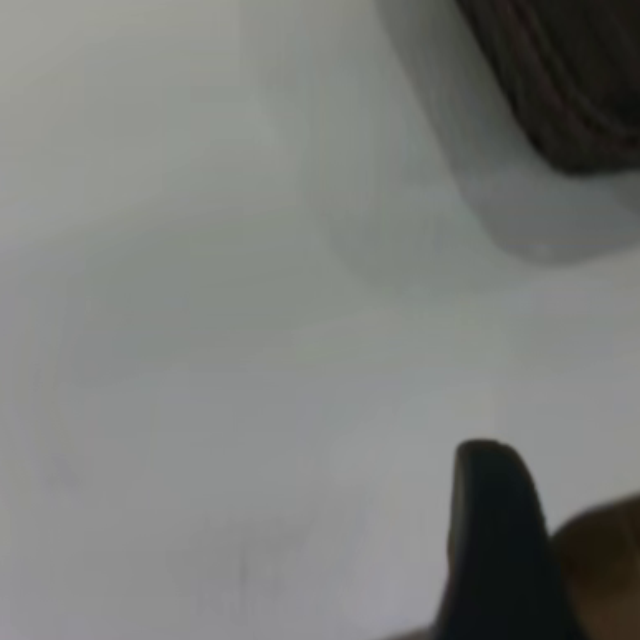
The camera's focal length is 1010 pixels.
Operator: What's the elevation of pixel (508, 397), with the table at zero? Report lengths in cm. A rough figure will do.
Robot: 0
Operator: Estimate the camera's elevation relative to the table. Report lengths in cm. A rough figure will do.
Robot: 42
